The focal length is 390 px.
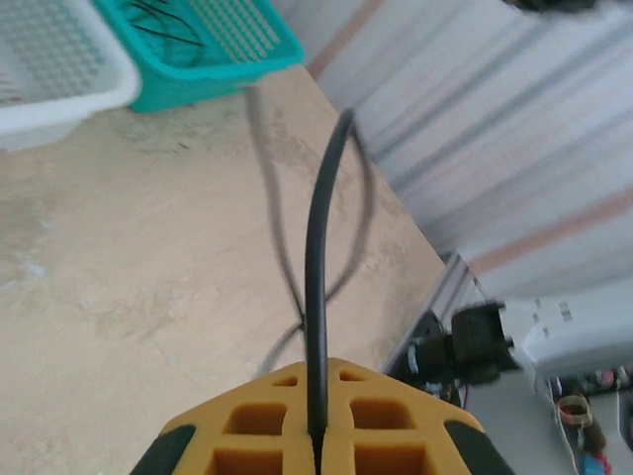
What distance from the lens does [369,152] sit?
81.2 centimetres

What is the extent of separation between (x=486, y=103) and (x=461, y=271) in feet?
1.048

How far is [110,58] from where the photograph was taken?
323 millimetres

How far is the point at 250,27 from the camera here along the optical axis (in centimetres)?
54.8

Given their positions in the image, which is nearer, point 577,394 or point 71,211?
point 71,211

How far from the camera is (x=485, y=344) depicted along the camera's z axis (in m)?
0.443

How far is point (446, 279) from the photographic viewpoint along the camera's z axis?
2.356 ft

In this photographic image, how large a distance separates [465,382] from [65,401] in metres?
0.422

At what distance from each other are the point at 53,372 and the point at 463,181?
68.8cm

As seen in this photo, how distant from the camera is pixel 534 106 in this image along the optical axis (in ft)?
2.056

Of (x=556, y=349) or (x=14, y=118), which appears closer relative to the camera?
(x=14, y=118)

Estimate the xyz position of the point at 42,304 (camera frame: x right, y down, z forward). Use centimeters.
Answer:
(-21.4, 5.5, 30.1)

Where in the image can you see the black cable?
[318, 297]

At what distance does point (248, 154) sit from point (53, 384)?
346 mm

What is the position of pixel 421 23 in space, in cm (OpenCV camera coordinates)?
(19.0, -36.9, 66.6)

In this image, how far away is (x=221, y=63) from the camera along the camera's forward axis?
1.859 feet

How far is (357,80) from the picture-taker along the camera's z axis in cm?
76.5

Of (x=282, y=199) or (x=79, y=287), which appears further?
(x=282, y=199)
